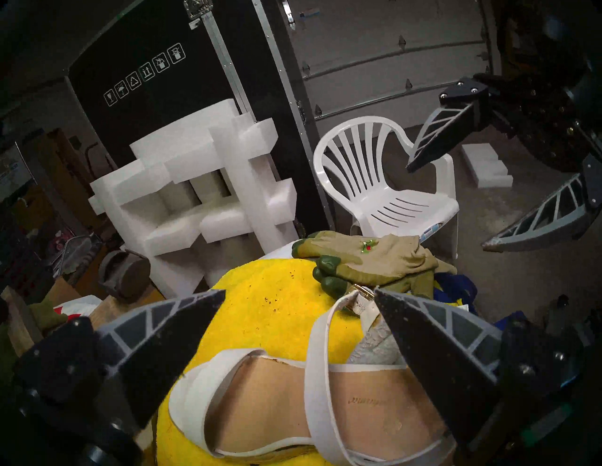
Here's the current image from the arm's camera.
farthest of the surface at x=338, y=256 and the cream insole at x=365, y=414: the surface at x=338, y=256
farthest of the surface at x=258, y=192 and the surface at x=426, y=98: the surface at x=426, y=98
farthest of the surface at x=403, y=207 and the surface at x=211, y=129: the surface at x=403, y=207
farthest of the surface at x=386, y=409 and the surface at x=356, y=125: the surface at x=356, y=125
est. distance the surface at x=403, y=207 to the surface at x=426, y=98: 2343 millimeters
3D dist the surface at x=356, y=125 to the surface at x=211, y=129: 715 millimeters
